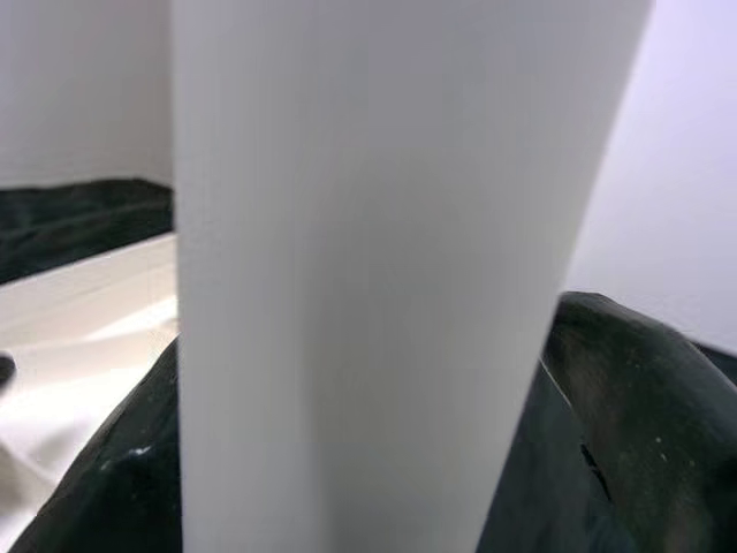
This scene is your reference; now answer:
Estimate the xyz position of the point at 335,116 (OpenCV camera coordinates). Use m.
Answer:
(-0.004, -0.017, 0.053)

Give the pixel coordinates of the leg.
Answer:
(369, 278)

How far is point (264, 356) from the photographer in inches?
2.36

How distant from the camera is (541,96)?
62 mm

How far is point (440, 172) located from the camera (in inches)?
2.23

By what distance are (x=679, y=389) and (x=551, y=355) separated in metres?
0.025

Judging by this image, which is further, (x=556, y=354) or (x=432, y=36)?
(x=556, y=354)

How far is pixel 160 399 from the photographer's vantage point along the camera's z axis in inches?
2.54

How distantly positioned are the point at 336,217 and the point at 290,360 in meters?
0.019

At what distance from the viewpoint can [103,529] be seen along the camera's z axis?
0.181ft

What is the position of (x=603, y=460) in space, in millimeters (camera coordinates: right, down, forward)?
(35, 28, 68)

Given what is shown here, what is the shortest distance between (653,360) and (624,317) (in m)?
0.011

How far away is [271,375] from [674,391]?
0.052 metres

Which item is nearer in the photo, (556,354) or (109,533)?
(109,533)

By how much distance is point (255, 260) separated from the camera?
0.184 ft

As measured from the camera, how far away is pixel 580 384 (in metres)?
0.076

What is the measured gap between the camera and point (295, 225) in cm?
5.5
